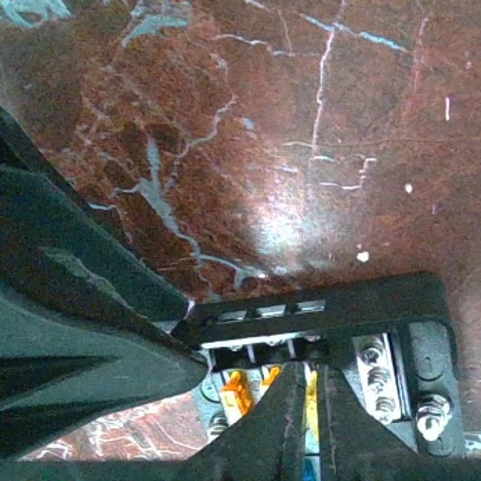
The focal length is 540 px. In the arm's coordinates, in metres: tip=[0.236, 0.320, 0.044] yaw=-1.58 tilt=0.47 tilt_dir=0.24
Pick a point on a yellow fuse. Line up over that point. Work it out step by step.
Yellow fuse: pixel (235, 395)
Spot straight below the gripper: (301, 356)
Offset right in the picture ≈ -0.020 m
Offset up in the picture ≈ -0.012 m
Picture right, in the arm's axes = (cos(yaw), sin(yaw)) = (cos(-1.58), sin(-1.58)) = (-0.009, -1.000)
Picture up, in the arm's axes = (-sin(yaw), cos(yaw)) = (1.000, -0.009)
Move = offset right · picture right + offset up · picture up = -0.020 · (-0.009, -1.000) + (-0.012) · (1.000, -0.009) = (-0.012, 0.020) m
Goal = tip + move = (0.236, 0.320) + (-0.012, 0.020) = (0.224, 0.340) m
Distance to move = √((-0.012)² + 0.020²) = 0.023 m
Lined up already (within 0.02 m)? 0.023 ≥ 0.02, so no
